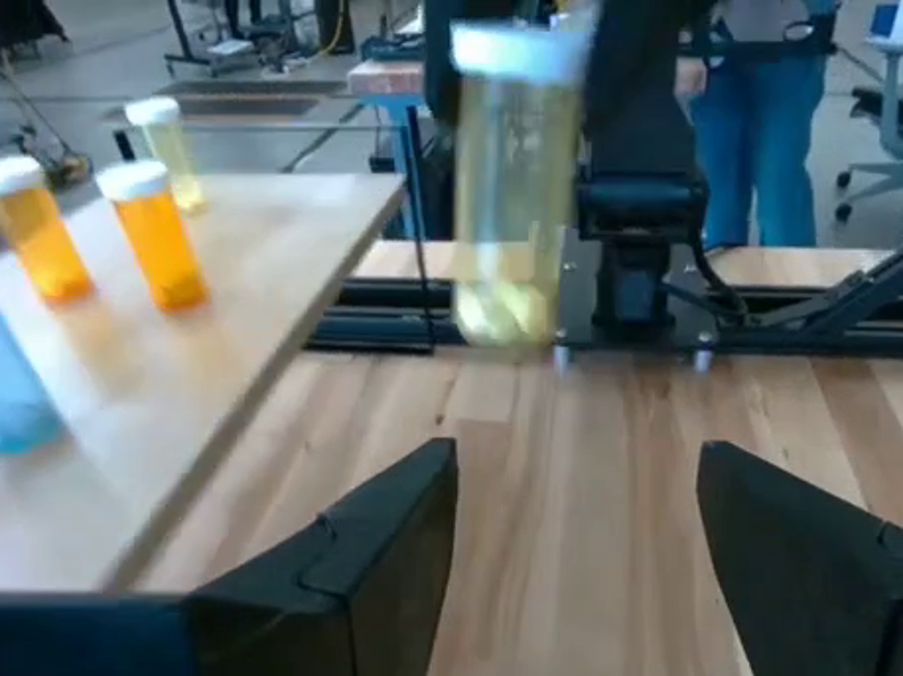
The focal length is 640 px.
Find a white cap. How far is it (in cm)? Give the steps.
Position in the image: (131, 180)
Edge pixels: (99, 186), (166, 173)
Size in pixels = √((166 - 99)² + (186 - 173)²) = 68 px
Physical size ≈ 2.6 cm
Distance = focal length · physical size / size in pixels = 640 · 2.6 / 68 = 24.5 cm
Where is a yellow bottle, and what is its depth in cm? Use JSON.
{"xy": [154, 115], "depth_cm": 35.3}
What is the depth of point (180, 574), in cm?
34.7
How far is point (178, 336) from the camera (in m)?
0.273
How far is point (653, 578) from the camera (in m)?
0.336
